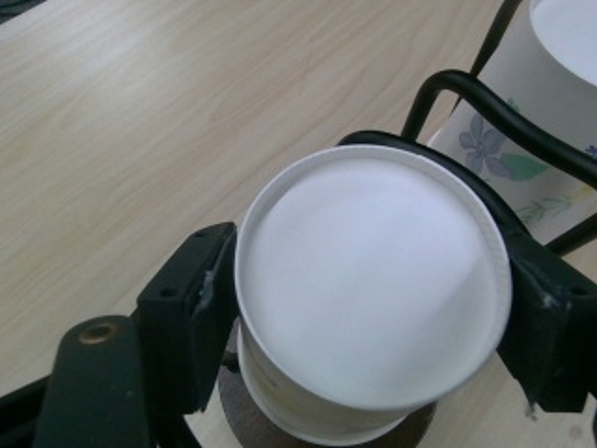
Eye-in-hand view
> How much distance separates the camera from the surface at [191, 101]? Round it. Answer in a sentence.
The camera is separated from the surface at [191, 101] by 28 cm.
> Tell me the distance from the viewpoint to the surface at [523, 92]. Round it. Answer in a sentence.
The range from the camera to the surface at [523, 92] is 12 cm.
> Distance from camera: which is greater, the surface at [560, 28] or the surface at [424, 25]? Answer in a sentence.
Out of the surface at [560, 28] and the surface at [424, 25], the one further from the camera is the surface at [424, 25].
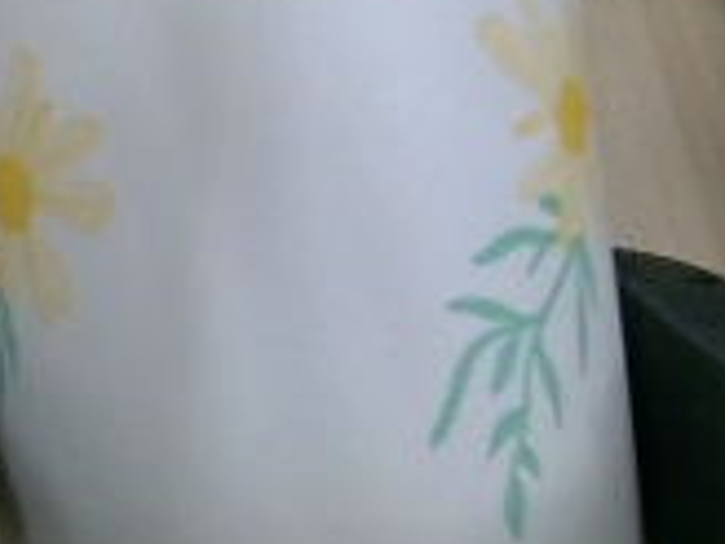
> How much distance separates the camera from the surface at [621, 351]? Round it. Answer in a sentence.
The camera is separated from the surface at [621, 351] by 7 cm.
> Tell me the distance from the viewpoint to the surface at [709, 108]. Round it. Answer in a sentence.
The range from the camera to the surface at [709, 108] is 19 cm.
> Distance from camera: which is greater, the surface at [86, 466] or the surface at [656, 148]? Answer in a sentence.
Out of the surface at [86, 466] and the surface at [656, 148], the one further from the camera is the surface at [656, 148].
